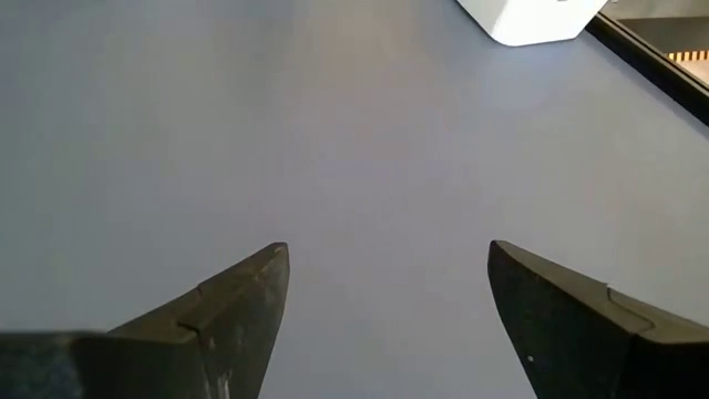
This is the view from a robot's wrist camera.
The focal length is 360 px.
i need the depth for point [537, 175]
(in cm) About 28.3 centimetres
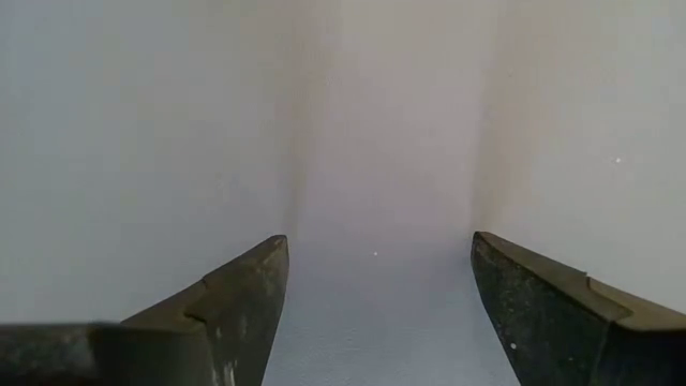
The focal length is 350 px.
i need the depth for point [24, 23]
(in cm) About 13.8 centimetres
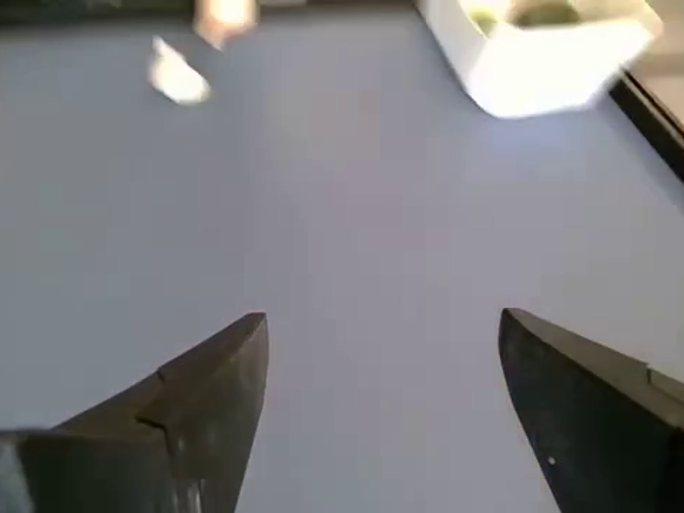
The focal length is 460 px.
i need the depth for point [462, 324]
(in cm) About 30.4 centimetres
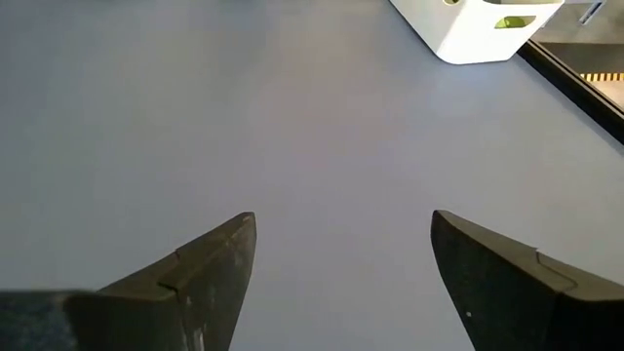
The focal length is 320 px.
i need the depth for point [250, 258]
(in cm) About 9.9 centimetres
